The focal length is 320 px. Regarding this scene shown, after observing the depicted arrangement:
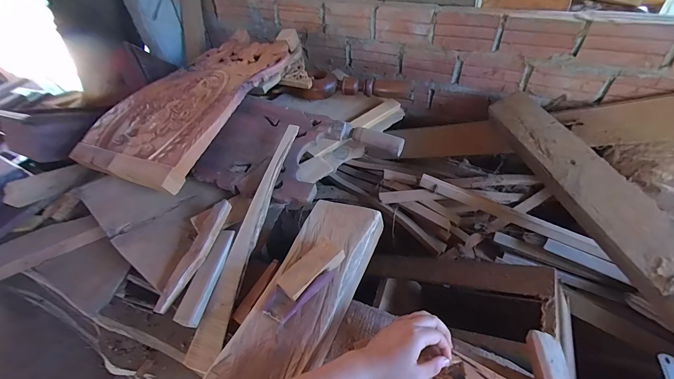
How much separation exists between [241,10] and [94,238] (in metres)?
1.047

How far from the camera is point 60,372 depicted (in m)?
1.342

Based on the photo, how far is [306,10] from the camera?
1076 millimetres

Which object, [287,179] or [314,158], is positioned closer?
[287,179]

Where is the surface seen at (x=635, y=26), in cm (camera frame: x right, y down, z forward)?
(67.9, -37.1, 71.8)

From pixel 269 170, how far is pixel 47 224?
0.586 metres

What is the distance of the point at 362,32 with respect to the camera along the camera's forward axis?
1028mm

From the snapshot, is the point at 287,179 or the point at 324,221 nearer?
the point at 324,221

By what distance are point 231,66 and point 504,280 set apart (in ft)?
2.999

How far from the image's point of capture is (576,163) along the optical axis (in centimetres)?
69.6

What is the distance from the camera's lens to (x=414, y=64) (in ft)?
3.300

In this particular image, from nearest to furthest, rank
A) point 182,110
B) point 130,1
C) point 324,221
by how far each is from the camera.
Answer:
point 324,221
point 182,110
point 130,1

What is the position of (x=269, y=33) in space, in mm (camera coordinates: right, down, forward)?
(-264, -611, 1234)

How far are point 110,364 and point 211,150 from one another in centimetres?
53.0

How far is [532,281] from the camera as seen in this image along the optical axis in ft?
2.112

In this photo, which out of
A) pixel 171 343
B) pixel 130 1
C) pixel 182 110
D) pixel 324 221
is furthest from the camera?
pixel 130 1

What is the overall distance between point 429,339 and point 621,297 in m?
0.642

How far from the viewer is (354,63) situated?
43.39 inches

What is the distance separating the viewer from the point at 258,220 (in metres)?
0.626

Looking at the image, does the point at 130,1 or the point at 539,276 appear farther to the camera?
the point at 130,1

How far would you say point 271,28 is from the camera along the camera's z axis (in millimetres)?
1224

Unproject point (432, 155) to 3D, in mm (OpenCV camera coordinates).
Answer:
(321, -113, 1056)

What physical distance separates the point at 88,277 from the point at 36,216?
241 mm
